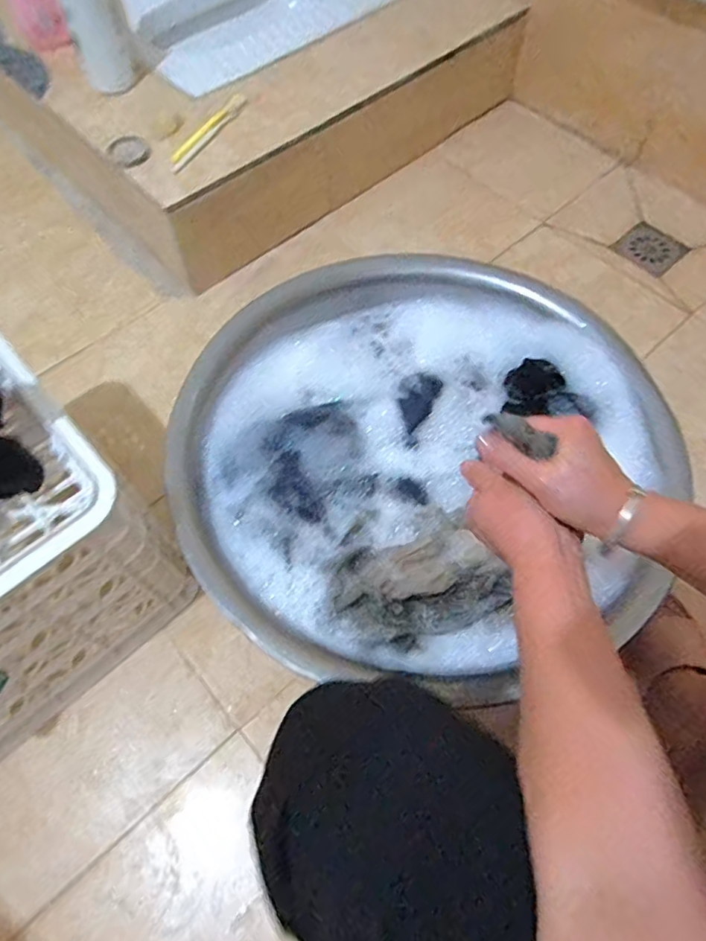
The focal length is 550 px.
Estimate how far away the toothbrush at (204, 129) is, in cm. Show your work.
Edge pixels: (171, 162), (244, 97)
Real size parallel to the image plane ≈ 15.3 cm
Size in pixels = √((244 - 171)² + (162 - 97)²) = 98 px
Depth = focal length × real size / size in pixels = 550 × 15.3 / 98 = 85.9 cm
